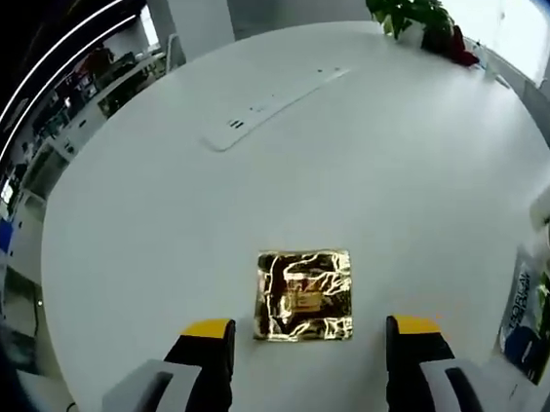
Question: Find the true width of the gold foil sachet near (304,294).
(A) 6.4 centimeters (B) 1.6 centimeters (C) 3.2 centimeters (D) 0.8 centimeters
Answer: A

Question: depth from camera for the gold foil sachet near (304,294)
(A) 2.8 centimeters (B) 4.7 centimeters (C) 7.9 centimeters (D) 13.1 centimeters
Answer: D

